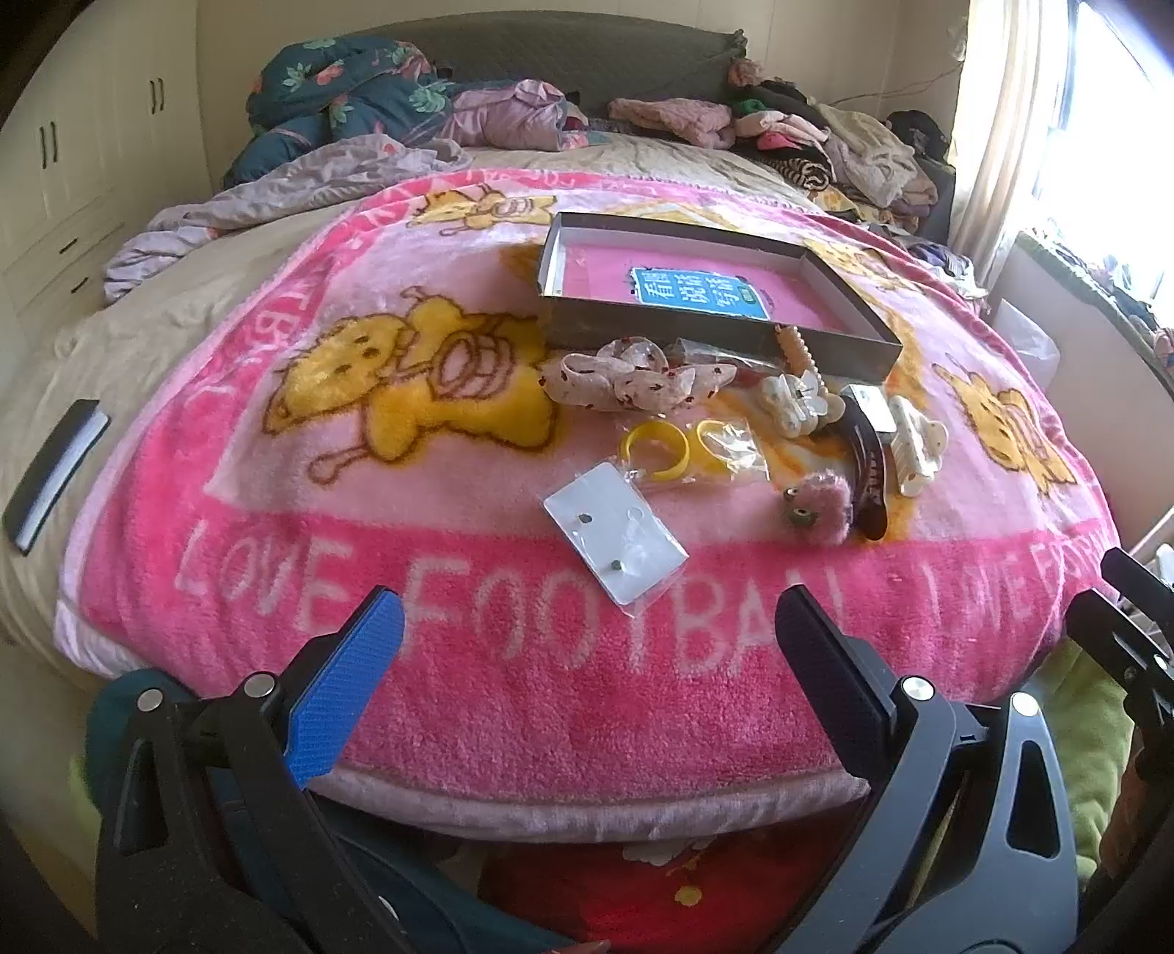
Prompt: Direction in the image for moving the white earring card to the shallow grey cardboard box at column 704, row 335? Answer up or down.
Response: up

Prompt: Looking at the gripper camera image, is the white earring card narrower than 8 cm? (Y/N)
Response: Y

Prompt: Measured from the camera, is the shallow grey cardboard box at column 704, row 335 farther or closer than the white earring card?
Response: farther

